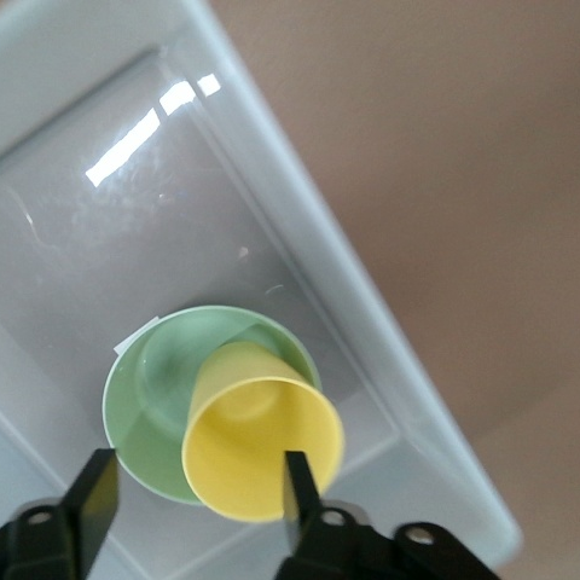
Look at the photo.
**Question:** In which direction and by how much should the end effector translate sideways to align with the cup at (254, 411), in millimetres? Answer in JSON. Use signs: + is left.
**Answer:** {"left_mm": -25}

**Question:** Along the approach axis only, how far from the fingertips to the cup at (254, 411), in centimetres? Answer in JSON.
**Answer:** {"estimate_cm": 12.7}

